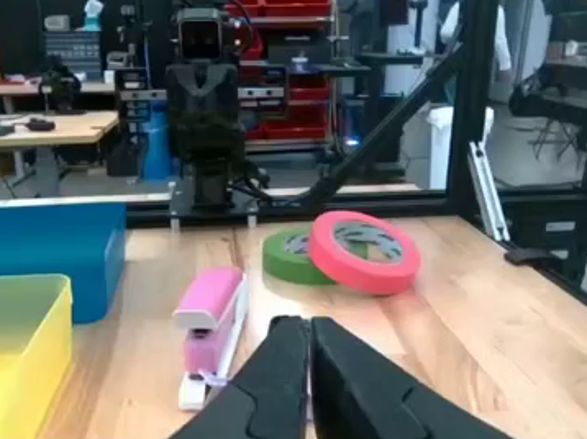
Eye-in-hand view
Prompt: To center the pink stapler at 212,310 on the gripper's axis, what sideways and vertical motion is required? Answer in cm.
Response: 4.3cm left / 9.7cm down.

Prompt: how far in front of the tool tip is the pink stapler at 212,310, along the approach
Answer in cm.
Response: 21.2cm.

